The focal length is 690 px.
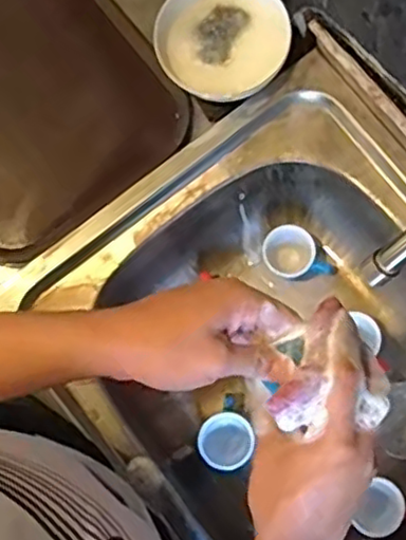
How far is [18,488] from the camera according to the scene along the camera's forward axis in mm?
356

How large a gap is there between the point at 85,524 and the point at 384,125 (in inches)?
21.19

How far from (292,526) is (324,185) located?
19.18 inches

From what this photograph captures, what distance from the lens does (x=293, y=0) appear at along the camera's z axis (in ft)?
2.48

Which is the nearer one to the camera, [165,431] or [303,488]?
[303,488]

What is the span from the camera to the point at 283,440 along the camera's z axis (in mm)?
465

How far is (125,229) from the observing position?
771 mm

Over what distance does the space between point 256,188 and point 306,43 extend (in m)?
0.18

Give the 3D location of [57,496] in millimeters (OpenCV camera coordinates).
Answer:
(-77, 121, 372)

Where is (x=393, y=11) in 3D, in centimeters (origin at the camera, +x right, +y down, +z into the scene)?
(17.1, -23.0, 60.2)

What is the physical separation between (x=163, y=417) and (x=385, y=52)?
1.596ft

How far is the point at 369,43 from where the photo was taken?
2.199ft

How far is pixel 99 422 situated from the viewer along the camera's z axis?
74.2 centimetres

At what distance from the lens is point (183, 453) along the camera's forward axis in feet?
2.69

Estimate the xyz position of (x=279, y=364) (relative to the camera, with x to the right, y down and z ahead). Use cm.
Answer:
(5.3, 6.5, 46.9)

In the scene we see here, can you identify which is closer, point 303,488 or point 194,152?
point 303,488

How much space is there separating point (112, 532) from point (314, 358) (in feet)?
0.55

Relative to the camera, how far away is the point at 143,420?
841 millimetres

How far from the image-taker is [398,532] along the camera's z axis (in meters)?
0.76

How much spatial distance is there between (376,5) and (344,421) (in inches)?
15.37
